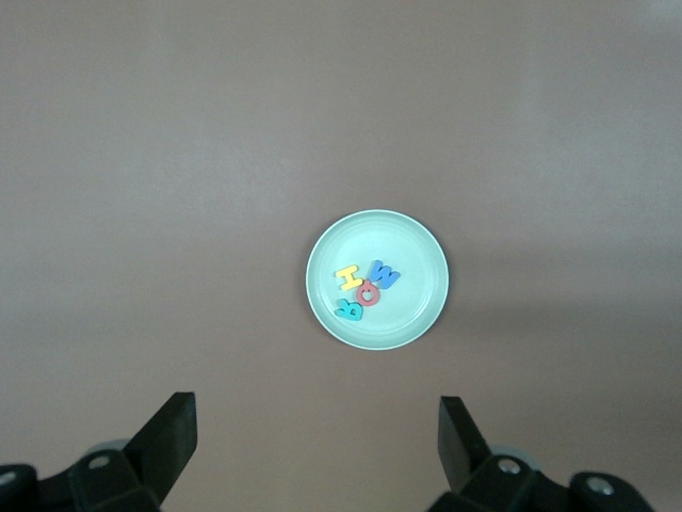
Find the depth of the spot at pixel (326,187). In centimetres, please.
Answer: 59.4
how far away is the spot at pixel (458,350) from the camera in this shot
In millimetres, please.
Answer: 612
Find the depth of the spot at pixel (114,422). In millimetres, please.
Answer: 650
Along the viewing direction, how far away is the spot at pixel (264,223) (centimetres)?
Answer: 60.4
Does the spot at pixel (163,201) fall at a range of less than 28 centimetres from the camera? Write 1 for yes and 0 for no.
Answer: 0
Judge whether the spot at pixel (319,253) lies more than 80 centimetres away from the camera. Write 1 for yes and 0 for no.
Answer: 0
